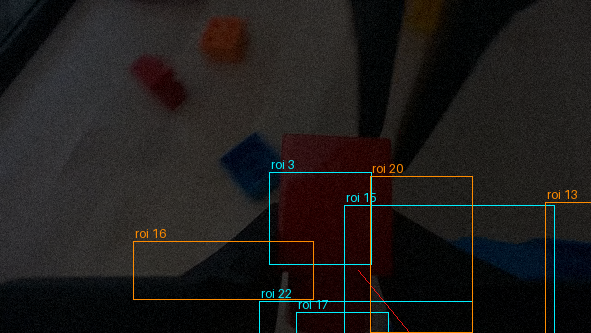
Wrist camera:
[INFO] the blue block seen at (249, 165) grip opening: 3.1 centimeters
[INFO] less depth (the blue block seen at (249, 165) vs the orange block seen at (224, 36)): the blue block
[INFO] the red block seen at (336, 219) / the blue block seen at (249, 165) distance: 12.0 centimeters
